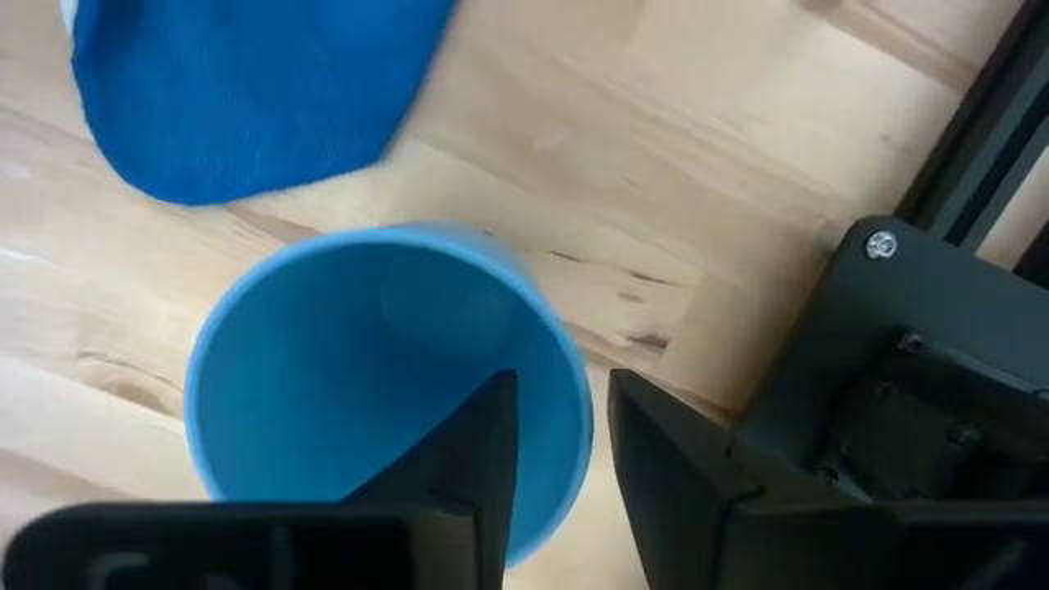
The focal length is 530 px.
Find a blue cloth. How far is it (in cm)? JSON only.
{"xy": [249, 92], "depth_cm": 17.2}
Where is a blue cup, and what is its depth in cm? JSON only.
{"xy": [354, 336], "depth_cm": 16.8}
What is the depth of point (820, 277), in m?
0.182
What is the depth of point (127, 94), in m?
0.172
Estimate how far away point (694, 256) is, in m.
0.197
